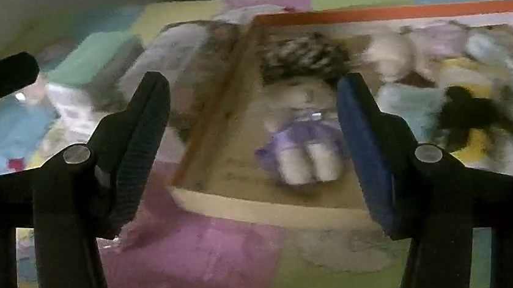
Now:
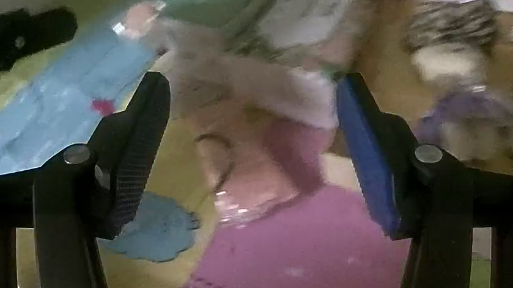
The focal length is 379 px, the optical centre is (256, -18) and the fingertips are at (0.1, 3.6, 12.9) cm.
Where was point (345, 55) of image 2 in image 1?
[188, 102]
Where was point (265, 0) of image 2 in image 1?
[128, 59]
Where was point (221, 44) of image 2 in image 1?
[92, 103]
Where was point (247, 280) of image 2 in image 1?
out of view
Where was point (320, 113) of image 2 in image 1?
[173, 153]
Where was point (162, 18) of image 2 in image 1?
[49, 85]
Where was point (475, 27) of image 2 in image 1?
[309, 60]
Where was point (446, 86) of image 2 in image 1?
[282, 119]
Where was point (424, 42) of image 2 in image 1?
[269, 79]
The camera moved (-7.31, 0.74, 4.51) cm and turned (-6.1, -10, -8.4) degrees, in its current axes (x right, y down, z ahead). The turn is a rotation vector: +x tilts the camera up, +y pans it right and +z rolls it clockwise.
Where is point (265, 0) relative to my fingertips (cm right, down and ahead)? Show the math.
In image 1: (128, 59)
Lens distortion: too large to triangulate
Estimated depth ≈ 31.1 cm
Right of the camera = (x - centre x) * depth / focal length = (265 - 256) * 31.1 / 379 = 0.7 cm
Down from the camera = (y - centre y) * depth / focal length = (0 - (-18)) * 31.1 / 379 = 1.5 cm
Offset = (right, down, depth) - fingertips = (0.7, 1.5, 31.1) - (0.1, 3.6, 12.9) = (0.6, -2.1, 18.2) cm
Is that point where the fingertips would close? no
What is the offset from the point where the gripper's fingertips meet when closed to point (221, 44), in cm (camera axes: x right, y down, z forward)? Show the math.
In image 1: (92, 103)
Lens distortion: too large to triangulate
Estimated depth ≈ 27.3 cm
Right of the camera ≈ -2.6 cm
Down from the camera ≈ 4.6 cm
Offset = (right, down, depth) - fingertips = (-2.6, 4.6, 27.3) - (0.1, 3.6, 12.9) = (-2.7, 1.0, 14.4) cm
Is that point where the fingertips would close? no
